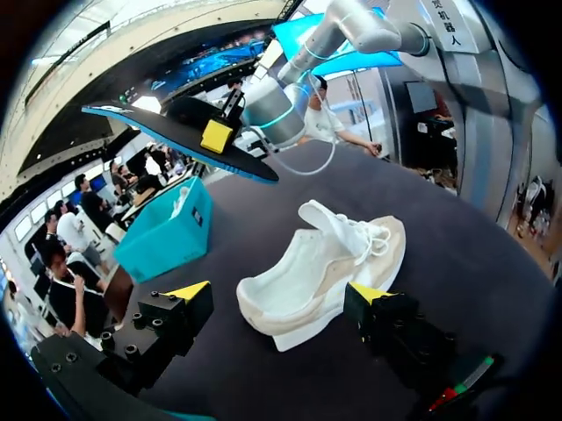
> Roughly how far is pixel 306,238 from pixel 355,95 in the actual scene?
3.965 m
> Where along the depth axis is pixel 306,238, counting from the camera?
0.248 m
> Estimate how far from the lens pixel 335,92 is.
3.445 m
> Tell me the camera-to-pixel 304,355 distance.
0.204 m
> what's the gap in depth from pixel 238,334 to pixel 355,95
2.713 m
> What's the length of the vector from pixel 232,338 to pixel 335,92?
4.582 m
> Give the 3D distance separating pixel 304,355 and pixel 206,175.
2.587 m
